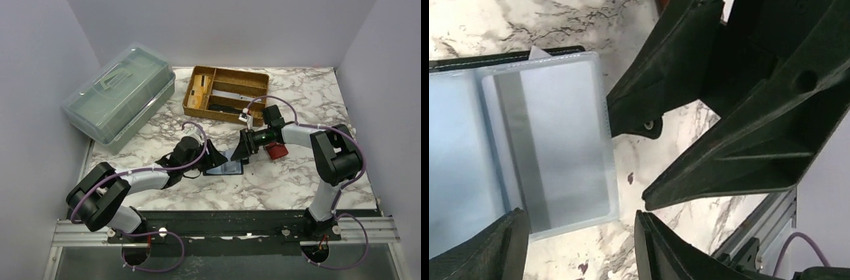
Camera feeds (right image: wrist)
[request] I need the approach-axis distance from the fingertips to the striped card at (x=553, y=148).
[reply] 47 mm
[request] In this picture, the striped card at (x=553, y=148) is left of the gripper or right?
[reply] left
